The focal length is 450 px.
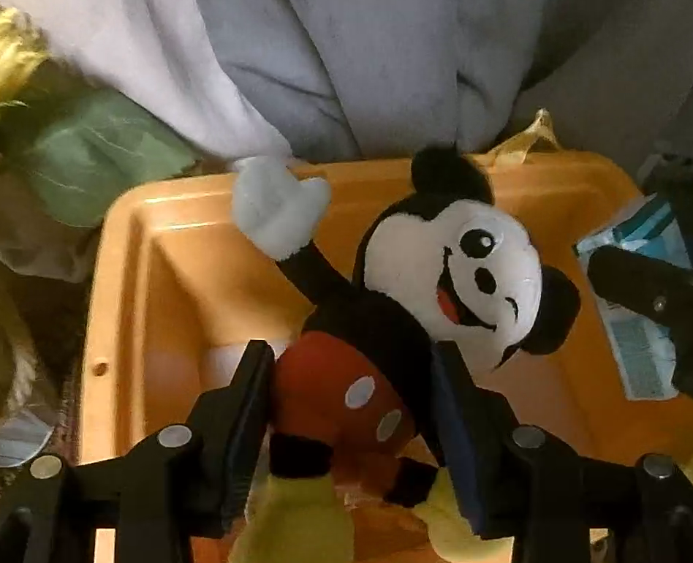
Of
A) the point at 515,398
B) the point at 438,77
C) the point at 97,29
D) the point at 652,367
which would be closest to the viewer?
the point at 652,367

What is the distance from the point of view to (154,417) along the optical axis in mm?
164

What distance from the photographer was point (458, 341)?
12.4cm

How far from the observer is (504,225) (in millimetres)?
133

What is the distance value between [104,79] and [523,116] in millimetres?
249

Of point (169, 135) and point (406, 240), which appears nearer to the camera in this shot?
point (406, 240)

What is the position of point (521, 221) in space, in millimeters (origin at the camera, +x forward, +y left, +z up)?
(259, -107, 35)

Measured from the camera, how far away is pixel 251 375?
10.0 centimetres

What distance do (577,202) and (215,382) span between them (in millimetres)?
260

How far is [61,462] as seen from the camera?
0.219ft

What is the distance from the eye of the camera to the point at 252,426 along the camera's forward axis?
3.56 inches

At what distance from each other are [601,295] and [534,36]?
0.164 m

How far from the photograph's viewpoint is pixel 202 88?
10.39 inches

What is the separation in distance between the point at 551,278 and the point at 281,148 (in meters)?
0.246

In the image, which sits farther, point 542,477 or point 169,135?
point 169,135

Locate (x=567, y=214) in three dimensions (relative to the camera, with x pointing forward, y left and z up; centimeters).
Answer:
(26.3, -14.3, 4.1)

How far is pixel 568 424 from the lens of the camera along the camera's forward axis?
0.280m

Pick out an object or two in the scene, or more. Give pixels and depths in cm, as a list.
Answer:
- Mickey Mouse plush (429,298): 12.3 cm
- orange plastic bin (150,298): 18.7 cm
- pack (641,349): 14.0 cm
